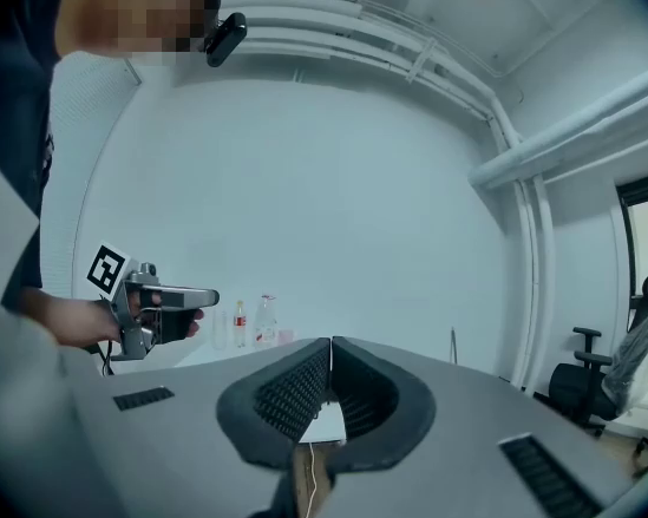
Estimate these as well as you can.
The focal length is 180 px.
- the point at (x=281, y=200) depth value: 39.6 inches
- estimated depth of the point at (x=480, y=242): 49.9 inches
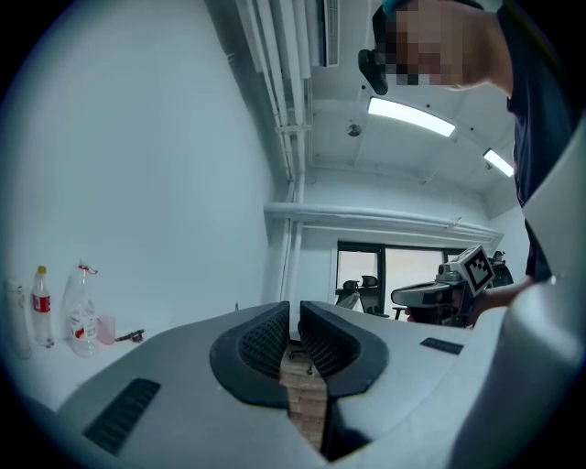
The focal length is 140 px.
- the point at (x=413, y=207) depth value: 86.8 inches
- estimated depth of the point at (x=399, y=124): 61.8 inches
